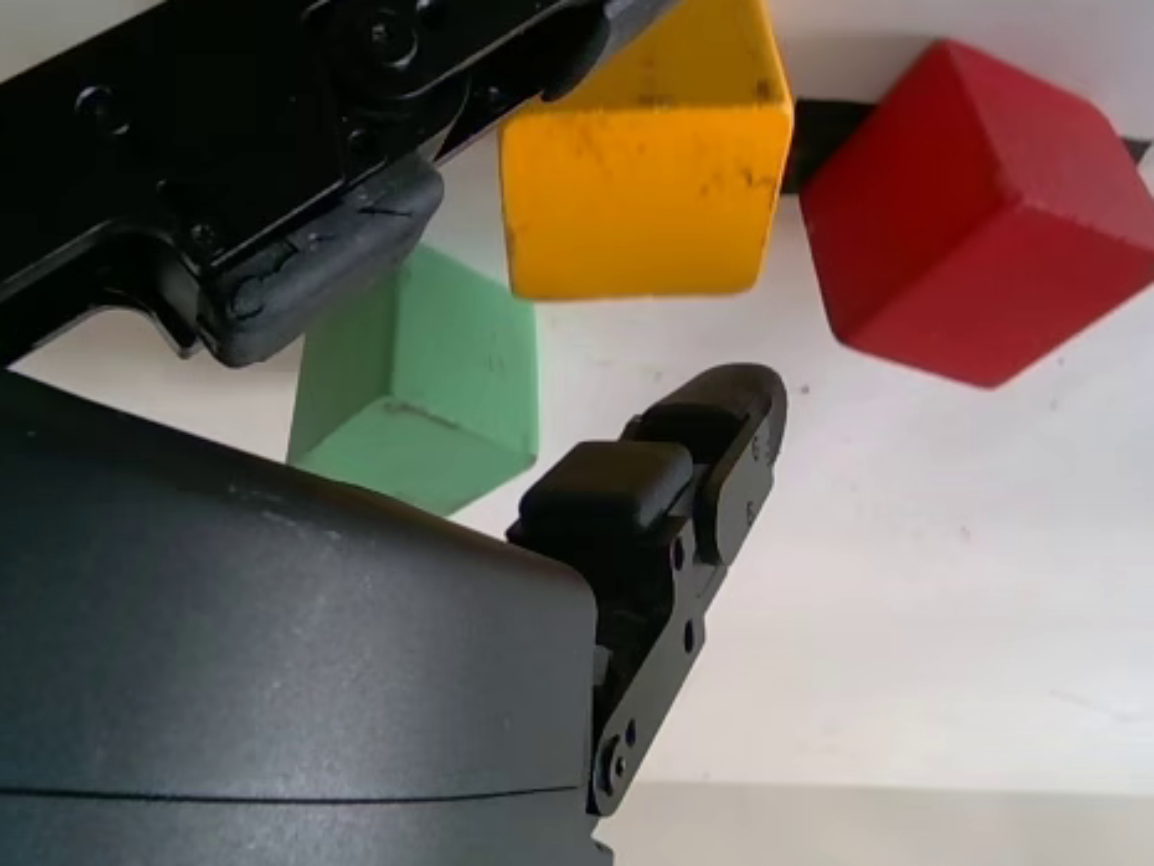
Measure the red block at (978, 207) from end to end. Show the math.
True size: about 7.1 cm
Opposite edges: (828, 310), (1105, 122)
Size in the image = sqrt((1105 - 828)^2 + (310 - 122)^2) = 335 px
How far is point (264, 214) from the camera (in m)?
0.082
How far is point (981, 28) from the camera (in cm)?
19.6
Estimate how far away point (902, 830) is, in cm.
73.0
